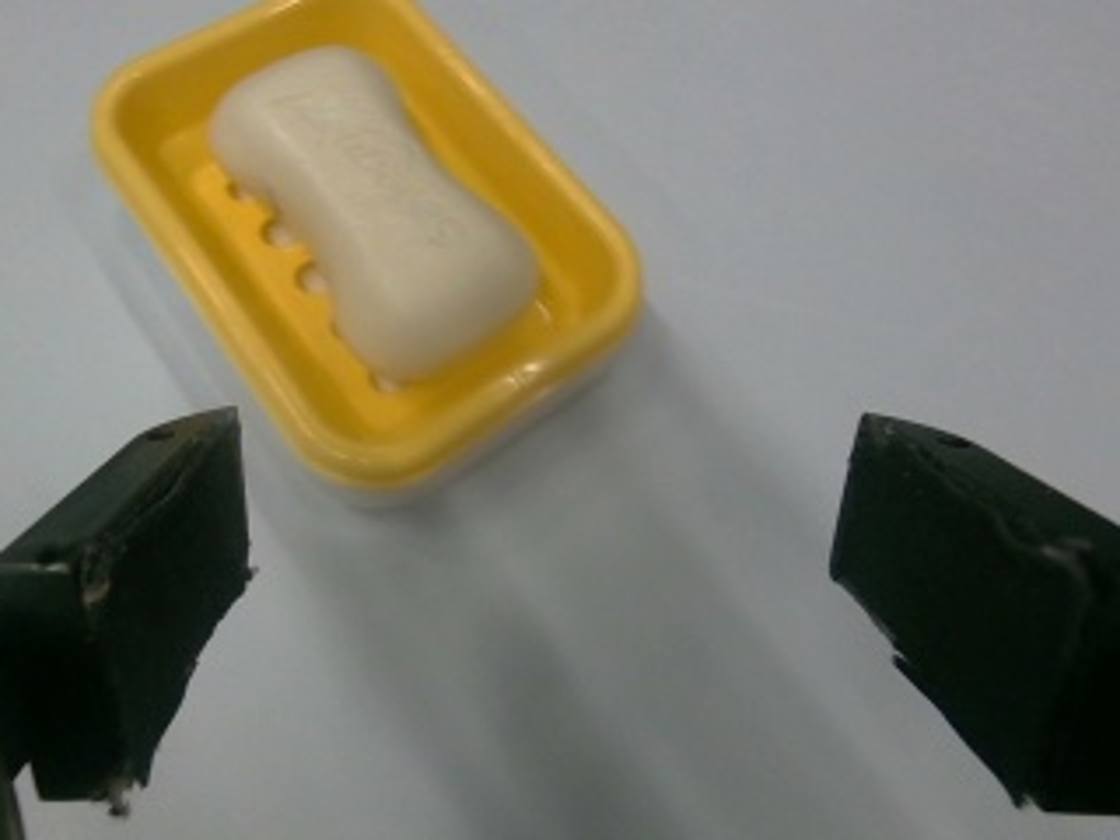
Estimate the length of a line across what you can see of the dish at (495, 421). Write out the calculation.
Actual size ≈ 9.2 cm
Edges: (209, 321), (510, 110)
Size in pixels = √((510 − 209)² + (321 − 110)²) = 368 px
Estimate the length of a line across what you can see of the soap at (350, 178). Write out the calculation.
Actual size ≈ 8.7 cm
Edges: (264, 67), (478, 344)
Size in pixels = √((478 − 264)² + (344 − 67)²) = 350 px
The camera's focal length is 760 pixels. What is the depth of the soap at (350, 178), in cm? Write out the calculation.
Depth = focal length × actual size ÷ size in pixels = 760 × 8.7 ÷ 350 = 18.9 cm
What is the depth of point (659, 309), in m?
0.220
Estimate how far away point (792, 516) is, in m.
0.201
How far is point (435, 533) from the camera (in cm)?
19.2
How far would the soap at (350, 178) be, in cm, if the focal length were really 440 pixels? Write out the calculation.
Depth = focal length × actual size ÷ size in pixels = 440 × 8.7 ÷ 350 = 10.9 cm
